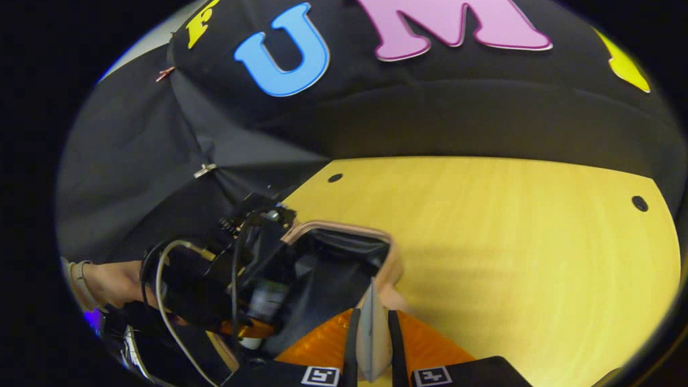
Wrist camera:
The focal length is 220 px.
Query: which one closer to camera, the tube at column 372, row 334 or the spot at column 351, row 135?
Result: tube at column 372, row 334
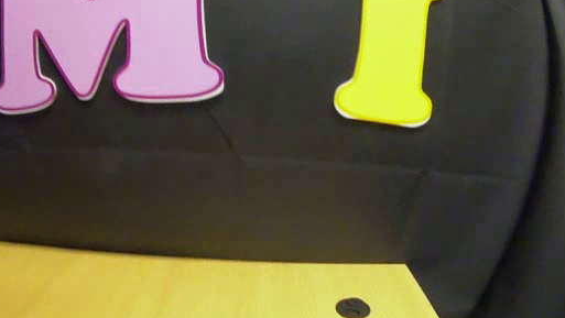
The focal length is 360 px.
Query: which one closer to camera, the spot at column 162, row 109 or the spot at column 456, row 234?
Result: spot at column 162, row 109
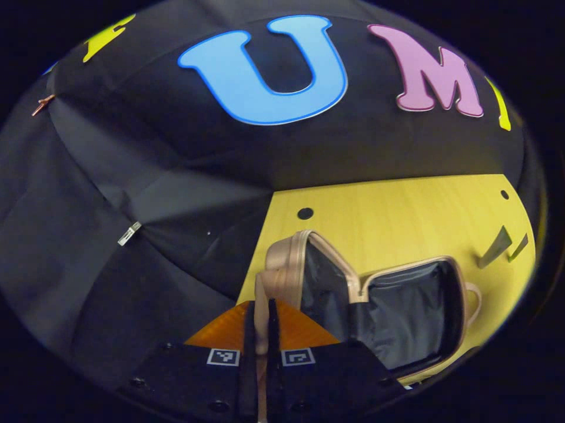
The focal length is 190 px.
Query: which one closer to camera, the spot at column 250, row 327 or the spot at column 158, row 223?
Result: spot at column 250, row 327
